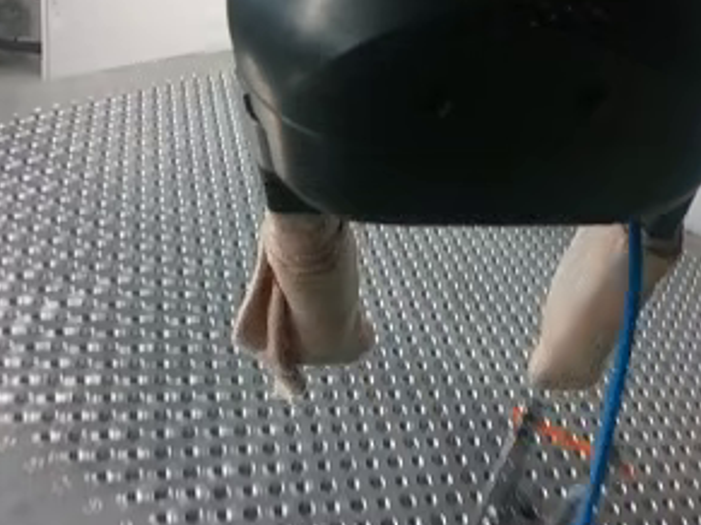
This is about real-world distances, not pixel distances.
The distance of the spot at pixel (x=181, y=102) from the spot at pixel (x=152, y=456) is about forty-eight centimetres.
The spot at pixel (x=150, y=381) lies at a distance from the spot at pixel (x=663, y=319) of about forty-three centimetres.
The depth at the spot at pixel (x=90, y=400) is forty-two centimetres.
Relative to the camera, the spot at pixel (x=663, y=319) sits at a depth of sixty-two centimetres.
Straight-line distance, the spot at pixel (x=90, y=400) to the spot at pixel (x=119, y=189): twenty-four centimetres.
